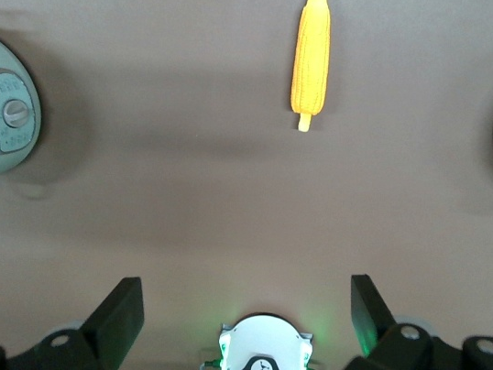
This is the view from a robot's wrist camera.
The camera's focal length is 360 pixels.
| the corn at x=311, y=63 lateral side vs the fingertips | Right |
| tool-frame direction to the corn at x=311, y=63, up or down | Up |
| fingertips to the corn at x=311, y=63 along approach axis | 35.2 centimetres |
